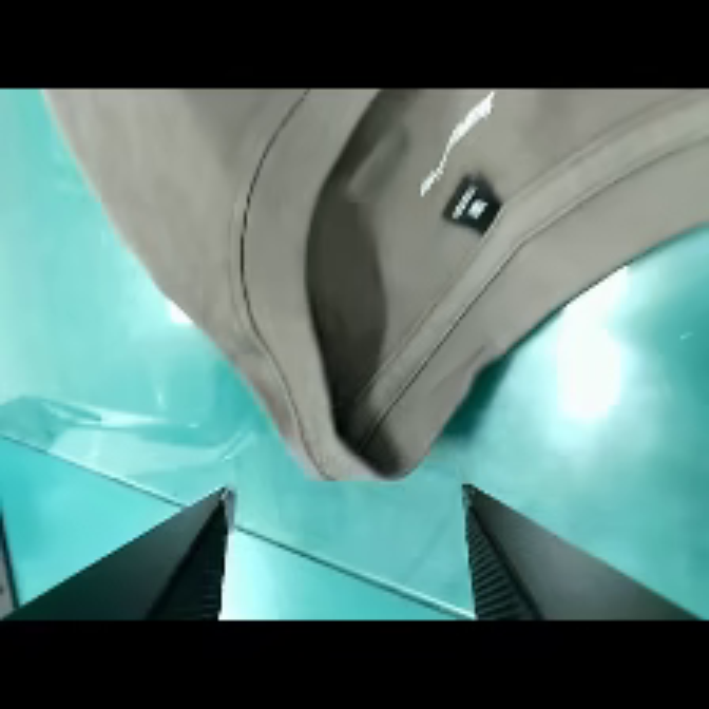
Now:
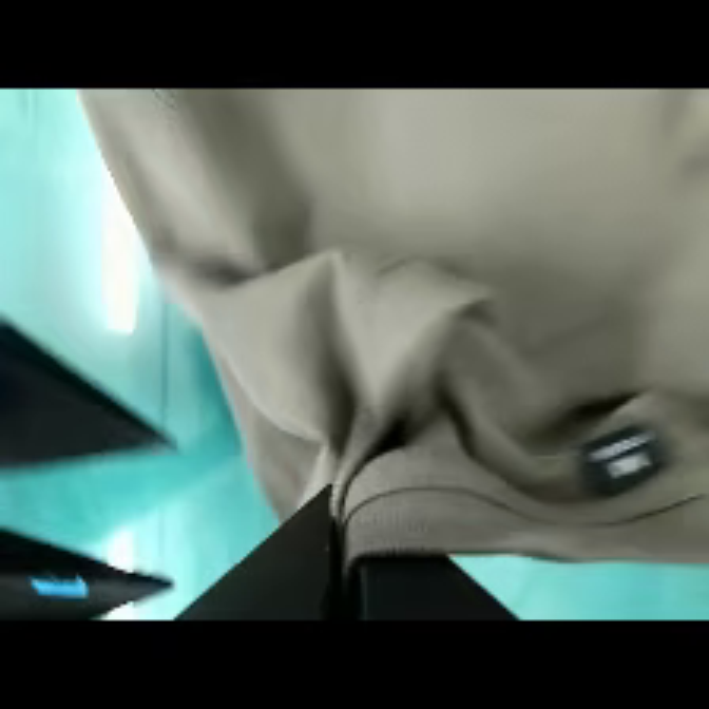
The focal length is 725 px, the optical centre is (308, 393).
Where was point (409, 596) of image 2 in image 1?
on the gripper
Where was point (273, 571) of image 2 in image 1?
on the gripper
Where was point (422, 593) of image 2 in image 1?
on the gripper
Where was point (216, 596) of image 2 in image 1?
on the gripper
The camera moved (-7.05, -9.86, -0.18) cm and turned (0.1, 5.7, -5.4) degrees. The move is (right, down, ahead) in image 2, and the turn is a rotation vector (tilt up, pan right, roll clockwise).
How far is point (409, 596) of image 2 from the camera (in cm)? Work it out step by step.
In image 1: it moves with the camera, so can't triangulate
Depth ≈ 13.0 cm
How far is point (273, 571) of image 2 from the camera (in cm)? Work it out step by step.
In image 1: it moves with the camera, so can't triangulate
Depth ≈ 14.1 cm
